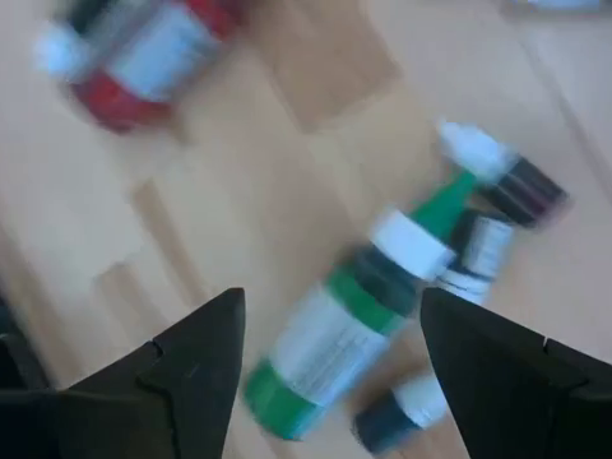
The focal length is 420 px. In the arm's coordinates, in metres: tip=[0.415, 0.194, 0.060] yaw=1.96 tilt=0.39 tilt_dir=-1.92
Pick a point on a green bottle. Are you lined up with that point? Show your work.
Green bottle: at (357, 307)
Going straight down, the gripper lands at: (356, 274)
Error right in the picture ≈ 0.002 m
Error up in the picture ≈ -0.012 m
Picture right, in the arm's axes = (cos(yaw), sin(yaw)) = (cos(1.96), sin(1.96)) = (-0.379, 0.925)
Picture up, in the arm's axes = (-sin(yaw), cos(yaw)) = (-0.925, -0.379)
Move = error right × picture right + error up × picture up = 0.002 × (-0.379, 0.925) + (-0.012) × (-0.925, -0.379) = (0.010, 0.006) m
New position = tip + move = (0.415, 0.194) + (0.010, 0.006) = (0.425, 0.200) m
Length of the move = √(0.010² + 0.006²) = 0.012 m
Lined up (within 0.02 m)? 0.012 < 0.02, so yes
